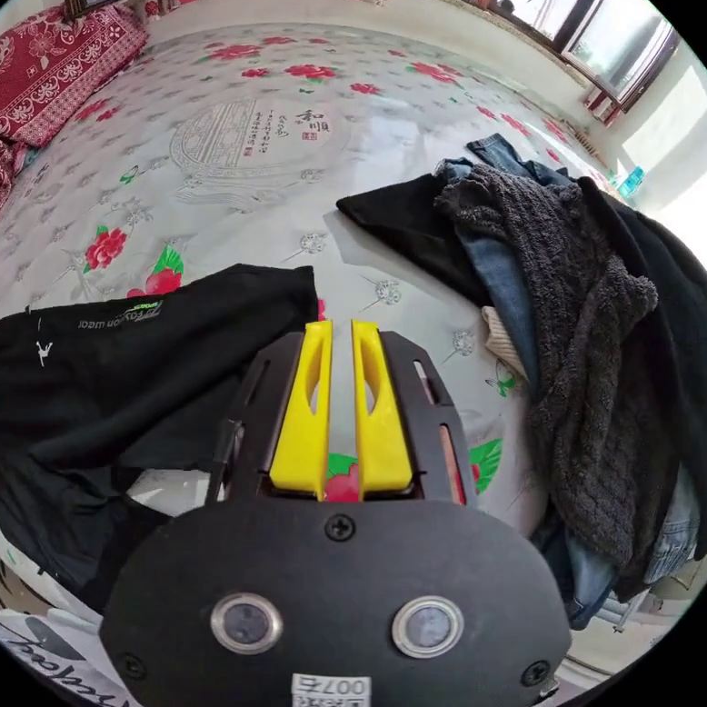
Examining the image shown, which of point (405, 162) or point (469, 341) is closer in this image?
point (469, 341)

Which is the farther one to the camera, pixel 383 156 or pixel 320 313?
pixel 383 156

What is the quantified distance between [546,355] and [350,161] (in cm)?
42.2

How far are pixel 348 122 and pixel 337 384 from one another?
1.686 feet

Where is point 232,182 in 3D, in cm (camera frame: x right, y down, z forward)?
(-18.3, -26.1, 30.5)

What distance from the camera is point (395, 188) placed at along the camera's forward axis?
343 millimetres

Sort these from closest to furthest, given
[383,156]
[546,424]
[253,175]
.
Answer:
[546,424] < [253,175] < [383,156]

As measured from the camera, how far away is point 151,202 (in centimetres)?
27.2

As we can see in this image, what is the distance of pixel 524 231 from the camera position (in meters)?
0.30

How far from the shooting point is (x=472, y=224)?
0.33 metres

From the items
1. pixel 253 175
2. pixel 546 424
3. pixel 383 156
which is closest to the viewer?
pixel 546 424

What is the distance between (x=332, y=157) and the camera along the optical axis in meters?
0.35

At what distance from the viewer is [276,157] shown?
33.1 centimetres

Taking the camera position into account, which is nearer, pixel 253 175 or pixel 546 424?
pixel 546 424

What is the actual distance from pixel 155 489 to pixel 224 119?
25.27 inches

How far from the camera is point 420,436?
72 mm

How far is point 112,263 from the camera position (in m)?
0.24

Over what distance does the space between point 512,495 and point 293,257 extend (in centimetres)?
43.8

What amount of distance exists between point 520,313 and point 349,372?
24.0 cm

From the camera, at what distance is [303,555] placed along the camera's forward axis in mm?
42

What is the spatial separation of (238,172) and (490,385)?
19.25 inches

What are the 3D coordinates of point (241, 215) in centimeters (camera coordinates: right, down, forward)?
(-15.3, -18.9, 29.7)

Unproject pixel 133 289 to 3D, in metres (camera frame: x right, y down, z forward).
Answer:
(-0.286, -0.078, 0.247)
